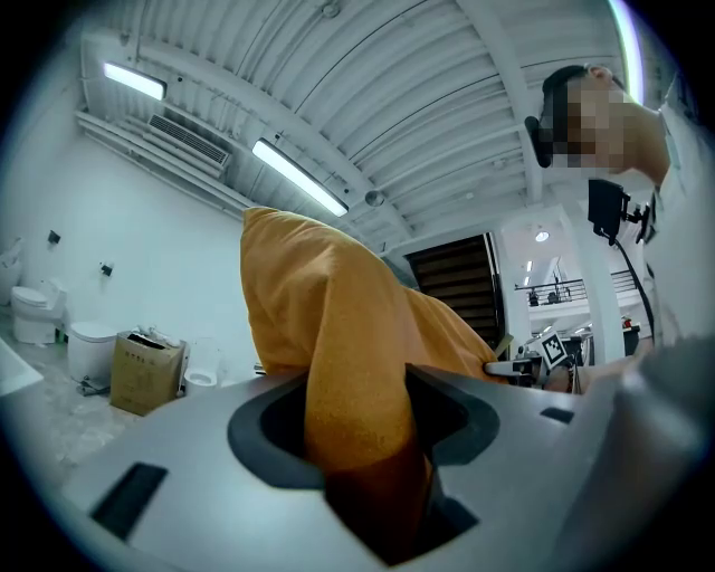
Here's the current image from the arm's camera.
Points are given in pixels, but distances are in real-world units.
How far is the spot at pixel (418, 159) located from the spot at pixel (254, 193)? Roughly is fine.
It's about 232 cm.

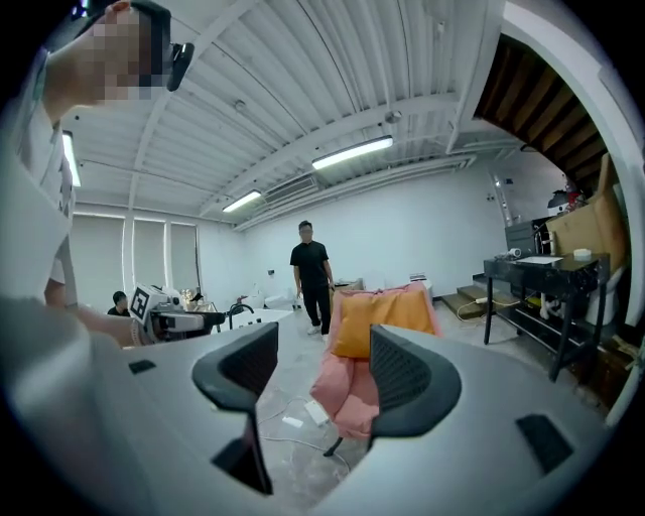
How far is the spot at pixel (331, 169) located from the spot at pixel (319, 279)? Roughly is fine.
It's about 218 cm.

